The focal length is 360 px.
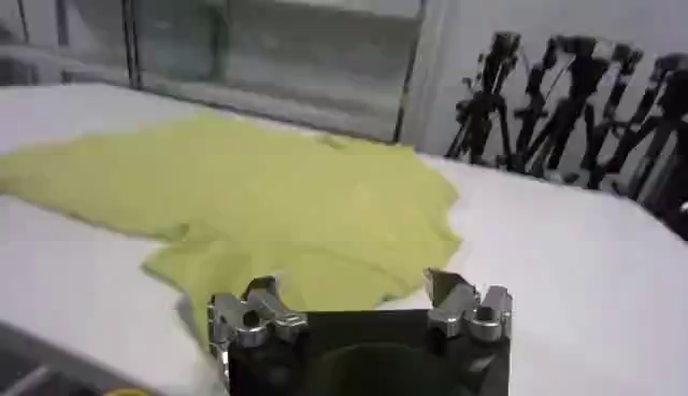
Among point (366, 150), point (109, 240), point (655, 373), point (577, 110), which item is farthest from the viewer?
point (577, 110)

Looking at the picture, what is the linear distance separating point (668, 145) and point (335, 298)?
137.1 cm

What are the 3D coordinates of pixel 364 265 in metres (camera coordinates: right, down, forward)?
(0.015, 0.053, 0.314)

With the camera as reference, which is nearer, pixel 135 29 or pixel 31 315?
pixel 31 315

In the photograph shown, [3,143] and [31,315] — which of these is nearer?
[31,315]

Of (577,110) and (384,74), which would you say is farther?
(384,74)

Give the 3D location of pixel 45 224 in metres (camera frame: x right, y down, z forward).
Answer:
(-0.273, 0.018, 0.317)

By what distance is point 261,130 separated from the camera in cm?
68.1

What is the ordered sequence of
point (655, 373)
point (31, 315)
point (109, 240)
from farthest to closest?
point (109, 240), point (655, 373), point (31, 315)

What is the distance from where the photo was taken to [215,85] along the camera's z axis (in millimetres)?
1452

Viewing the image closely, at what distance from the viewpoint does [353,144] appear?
2.206ft

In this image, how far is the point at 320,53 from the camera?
148.6 centimetres

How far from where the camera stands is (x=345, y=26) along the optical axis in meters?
1.42

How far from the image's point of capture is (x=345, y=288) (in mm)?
283

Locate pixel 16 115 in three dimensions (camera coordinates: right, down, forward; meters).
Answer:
(-0.540, -0.145, 0.574)

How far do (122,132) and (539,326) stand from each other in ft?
2.05

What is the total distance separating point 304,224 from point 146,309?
169 millimetres

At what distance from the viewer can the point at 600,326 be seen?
292 mm

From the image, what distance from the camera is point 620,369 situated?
0.25m

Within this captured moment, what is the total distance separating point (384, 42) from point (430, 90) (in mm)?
291

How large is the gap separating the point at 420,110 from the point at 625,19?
0.82 meters

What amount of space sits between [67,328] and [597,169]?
1449 mm

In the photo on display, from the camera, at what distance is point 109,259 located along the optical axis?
0.28m
